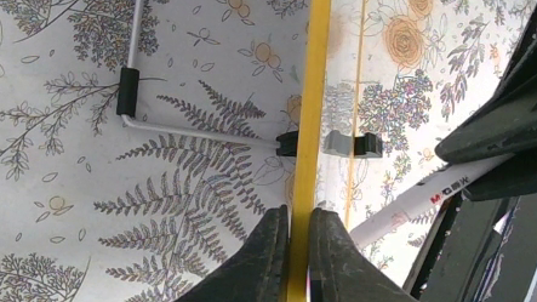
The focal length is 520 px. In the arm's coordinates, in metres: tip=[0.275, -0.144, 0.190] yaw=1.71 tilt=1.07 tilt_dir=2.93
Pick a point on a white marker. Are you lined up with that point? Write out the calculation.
White marker: pixel (447, 181)
Spot straight below the gripper: (144, 213)
Offset right in the picture ≈ 0.056 m
Offset up in the picture ≈ 0.013 m
Picture right, in the arm's axes = (cos(yaw), sin(yaw)) = (cos(1.71), sin(1.71)) = (-0.139, 0.990)
Picture up, in the arm's axes = (-sin(yaw), cos(yaw)) = (-0.990, -0.139)
Move = offset right × picture right + offset up × picture up = 0.056 × (-0.139, 0.990) + 0.013 × (-0.990, -0.139) = (-0.021, 0.054) m
New position = tip + move = (0.275, -0.144) + (-0.021, 0.054) = (0.254, -0.090) m
Length of the move = √((-0.021)² + 0.054²) = 0.058 m
Lined up (within 0.02 m)? 0.058 ≥ 0.02, so no
